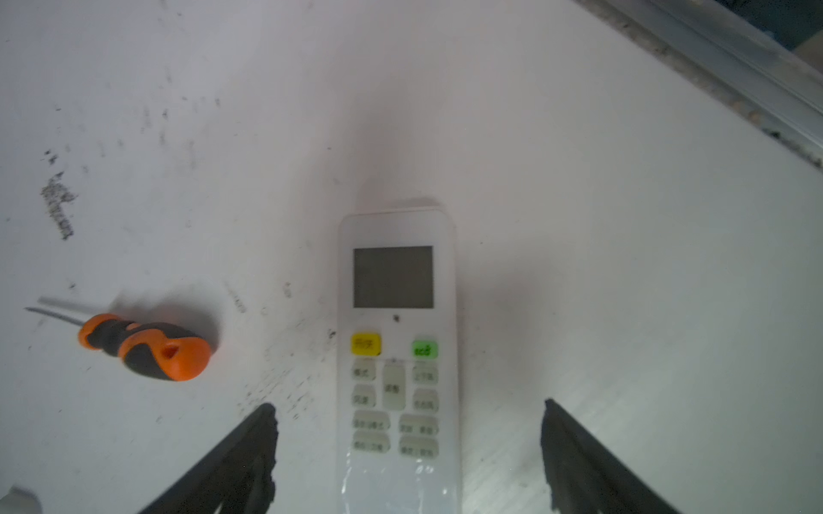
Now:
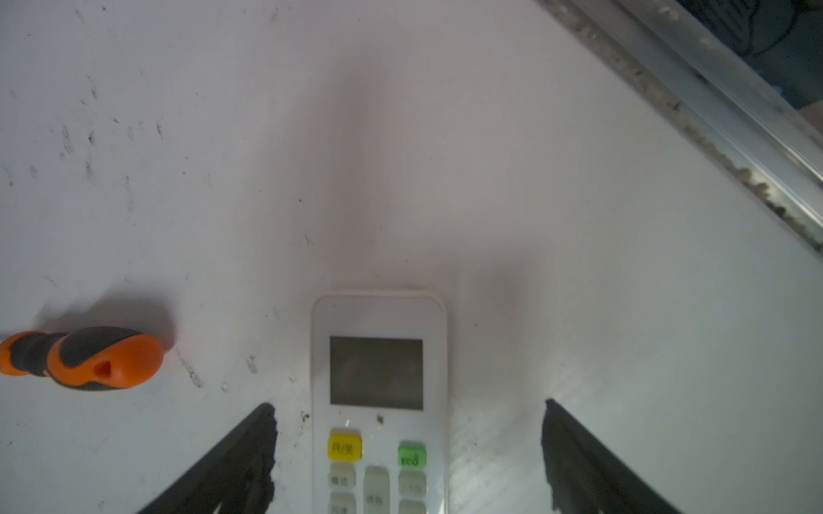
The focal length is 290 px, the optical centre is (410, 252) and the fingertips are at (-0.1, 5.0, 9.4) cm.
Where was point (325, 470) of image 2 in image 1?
[349, 365]
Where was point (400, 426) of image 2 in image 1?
[413, 323]
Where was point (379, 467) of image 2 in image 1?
[395, 360]
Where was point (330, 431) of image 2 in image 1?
[354, 330]
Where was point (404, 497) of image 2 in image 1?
[418, 386]
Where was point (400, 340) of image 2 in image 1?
[413, 247]
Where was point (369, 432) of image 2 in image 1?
[387, 330]
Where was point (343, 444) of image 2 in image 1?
[364, 339]
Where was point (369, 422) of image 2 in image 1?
[387, 321]
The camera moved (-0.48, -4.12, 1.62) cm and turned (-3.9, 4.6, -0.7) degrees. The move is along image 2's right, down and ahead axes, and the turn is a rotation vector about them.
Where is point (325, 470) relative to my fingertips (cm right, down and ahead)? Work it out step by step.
Match in image 1: (349, 365)
Lens distortion: small
With the camera's turn undone = (349, 365) rotated by (3.9, -4.6, 0.7) degrees = (325, 344)
Shift in y = 344 - 470 = -126 px
Pixels from centre = 344 - 252 = 92 px
Depth = (focal length * move down - pixels from centre * move ahead) / shift = (290 * (-4.12) - 92 * 1.62) / (-126) = (-1194.8 - 149.04) / (-126) = -1343.84 / (-126) = 10.7 cm
Right of the camera ≈ -3.1 cm
Down from the camera ≈ 7.6 cm
Offset = (right, down, depth) - fingertips = (-3.1, 7.6, 10.7) - (-0.1, 5.0, 9.4) = (-3.0, 2.6, 1.3) cm
Between the fingers? no
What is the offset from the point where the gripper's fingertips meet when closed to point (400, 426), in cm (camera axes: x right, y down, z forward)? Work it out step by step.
Match in image 1: (413, 323)
Lens distortion: small
With the camera's turn undone = (413, 323) rotated by (3.9, -4.6, 0.7) degrees = (389, 302)
Shift in y = 302 - 426 = -124 px
Pixels from centre = 302 - 252 = 50 px
Depth = (focal length * move down - pixels from centre * move ahead) / shift = (290 * (-4.12) - 50 * 1.62) / (-124) = (-1194.8 - 81) / (-124) = -1275.8 / (-124) = 10.3 cm
Right of the camera ≈ -0.4 cm
Down from the camera ≈ 5.9 cm
Offset = (right, down, depth) - fingertips = (-0.4, 5.9, 10.3) - (-0.1, 5.0, 9.4) = (-0.3, 0.9, 0.9) cm
Between the fingers? yes
